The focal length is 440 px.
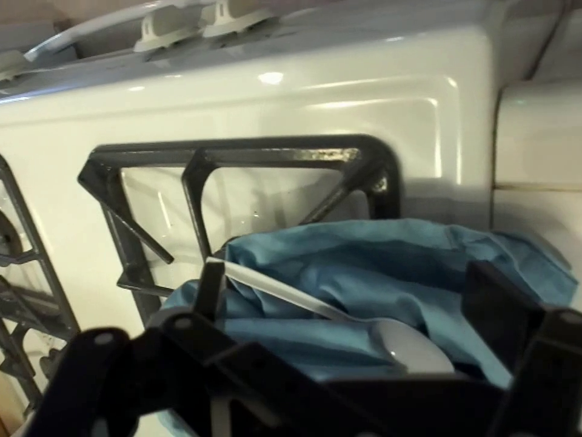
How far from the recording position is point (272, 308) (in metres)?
0.26

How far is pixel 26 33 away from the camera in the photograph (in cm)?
161.8

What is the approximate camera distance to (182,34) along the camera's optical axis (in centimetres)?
35.5

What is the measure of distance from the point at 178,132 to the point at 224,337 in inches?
9.27

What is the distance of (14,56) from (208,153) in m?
0.36

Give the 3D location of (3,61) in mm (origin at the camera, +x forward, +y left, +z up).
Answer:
(490, 328, 179)

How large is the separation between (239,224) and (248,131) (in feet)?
0.32

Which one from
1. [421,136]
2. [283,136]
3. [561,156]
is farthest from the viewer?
[283,136]

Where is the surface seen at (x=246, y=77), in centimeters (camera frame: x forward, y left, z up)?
(26.4, 2.7, 8.4)

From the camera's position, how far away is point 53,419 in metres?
0.08

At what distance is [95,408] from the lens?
8.3 centimetres

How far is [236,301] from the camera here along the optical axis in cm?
28.2

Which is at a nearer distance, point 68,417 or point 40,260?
point 68,417

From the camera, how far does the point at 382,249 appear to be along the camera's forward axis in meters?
0.25

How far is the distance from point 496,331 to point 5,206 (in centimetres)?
54.5

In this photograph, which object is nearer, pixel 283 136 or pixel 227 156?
pixel 283 136

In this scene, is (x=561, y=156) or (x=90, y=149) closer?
(x=561, y=156)

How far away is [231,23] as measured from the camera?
31.0cm

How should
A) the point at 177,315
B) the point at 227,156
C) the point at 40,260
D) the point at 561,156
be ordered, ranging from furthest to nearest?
the point at 40,260 → the point at 227,156 → the point at 561,156 → the point at 177,315

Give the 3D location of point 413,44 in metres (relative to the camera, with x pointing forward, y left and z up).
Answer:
(0.211, -0.056, 0.081)

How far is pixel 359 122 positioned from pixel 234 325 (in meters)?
0.14

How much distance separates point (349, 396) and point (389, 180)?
0.569 feet

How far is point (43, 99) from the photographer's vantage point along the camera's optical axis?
37.4 centimetres
